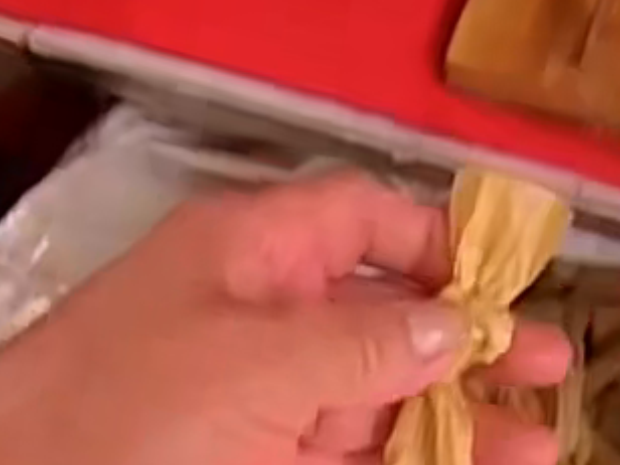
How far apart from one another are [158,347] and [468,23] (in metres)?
0.137

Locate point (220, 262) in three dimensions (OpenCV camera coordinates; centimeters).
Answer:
(-1.8, 0.6, 26.4)

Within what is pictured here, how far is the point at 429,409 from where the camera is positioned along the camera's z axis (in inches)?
10.96

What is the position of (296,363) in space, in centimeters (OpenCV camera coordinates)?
(-0.2, 2.5, 25.2)

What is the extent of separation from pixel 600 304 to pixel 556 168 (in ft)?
0.599

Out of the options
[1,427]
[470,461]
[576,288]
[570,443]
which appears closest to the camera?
[1,427]

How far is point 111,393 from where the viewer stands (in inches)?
9.10

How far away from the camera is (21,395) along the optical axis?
23.2 cm

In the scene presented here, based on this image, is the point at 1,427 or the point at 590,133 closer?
the point at 1,427

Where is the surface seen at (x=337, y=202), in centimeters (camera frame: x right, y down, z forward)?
(0.6, -0.7, 28.7)

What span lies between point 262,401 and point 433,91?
123mm

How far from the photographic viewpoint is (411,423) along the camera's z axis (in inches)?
11.04

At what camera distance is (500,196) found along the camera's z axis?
0.285m

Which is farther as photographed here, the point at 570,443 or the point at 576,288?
the point at 576,288

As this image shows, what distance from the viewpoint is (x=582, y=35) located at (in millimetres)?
325

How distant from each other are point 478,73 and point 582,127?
3.1 cm

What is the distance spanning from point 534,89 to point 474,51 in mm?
18

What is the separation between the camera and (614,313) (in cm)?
50.1

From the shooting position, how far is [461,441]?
0.276 metres

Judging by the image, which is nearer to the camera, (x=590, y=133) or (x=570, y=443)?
(x=590, y=133)

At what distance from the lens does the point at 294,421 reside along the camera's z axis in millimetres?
251

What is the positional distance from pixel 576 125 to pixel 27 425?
168 mm

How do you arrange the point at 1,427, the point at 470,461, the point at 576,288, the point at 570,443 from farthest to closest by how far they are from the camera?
1. the point at 576,288
2. the point at 570,443
3. the point at 470,461
4. the point at 1,427
